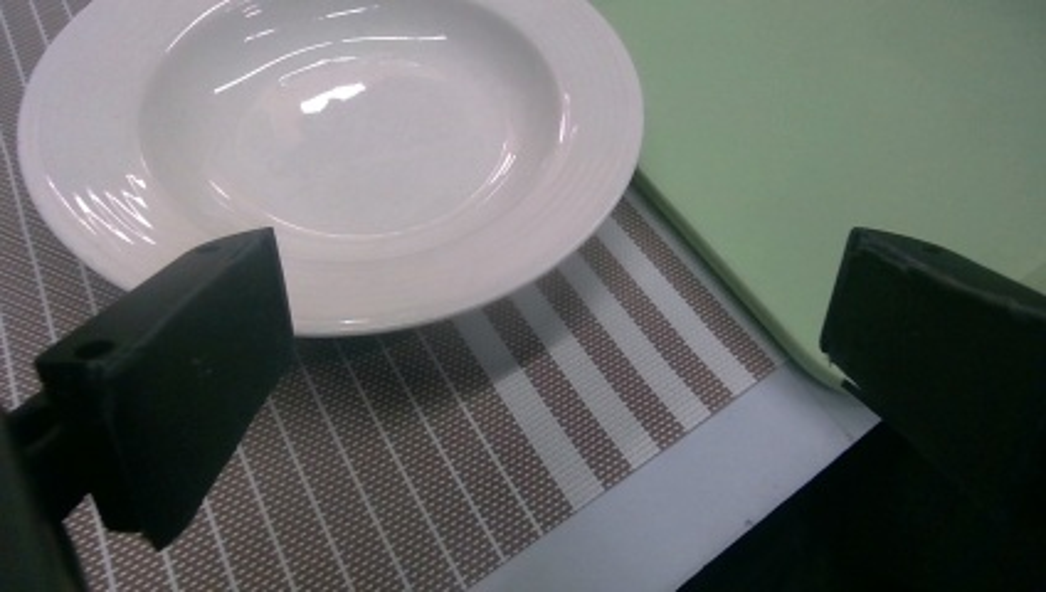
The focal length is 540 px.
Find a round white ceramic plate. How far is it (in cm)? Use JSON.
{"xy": [413, 129], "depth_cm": 22.5}
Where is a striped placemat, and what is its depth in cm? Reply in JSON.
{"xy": [440, 435], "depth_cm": 16.8}
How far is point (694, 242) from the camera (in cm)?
21.2
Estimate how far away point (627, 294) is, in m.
0.20
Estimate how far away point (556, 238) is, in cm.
17.3
